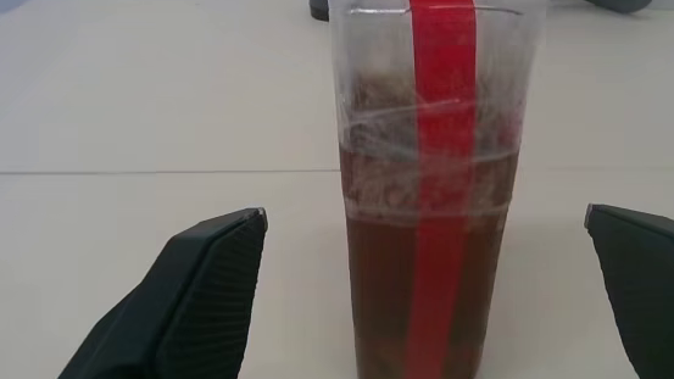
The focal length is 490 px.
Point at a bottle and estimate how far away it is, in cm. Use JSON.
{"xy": [436, 14], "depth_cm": 9.9}
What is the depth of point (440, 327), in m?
0.141
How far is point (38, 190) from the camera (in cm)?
26.3
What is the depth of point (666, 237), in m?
0.077
